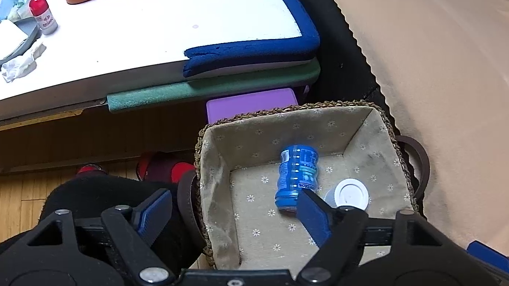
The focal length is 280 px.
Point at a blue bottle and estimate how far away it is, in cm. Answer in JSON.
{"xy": [298, 168], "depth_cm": 31.3}
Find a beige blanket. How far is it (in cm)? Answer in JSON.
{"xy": [441, 36], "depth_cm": 31.4}
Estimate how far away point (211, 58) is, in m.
0.379
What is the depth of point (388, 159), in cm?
28.5
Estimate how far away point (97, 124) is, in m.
0.638
